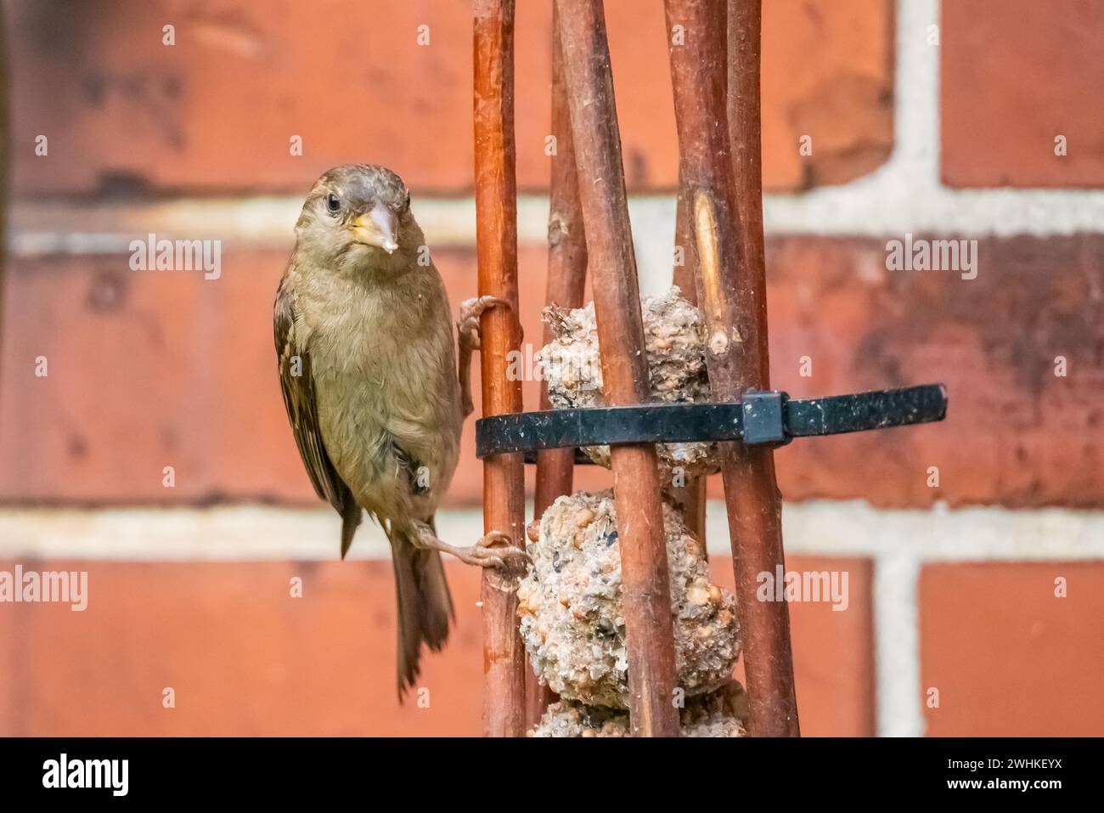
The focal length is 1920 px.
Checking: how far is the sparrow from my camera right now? About 20.5 inches.
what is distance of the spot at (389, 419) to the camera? About 20.6 inches.
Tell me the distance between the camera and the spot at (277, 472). About 22.0 inches.
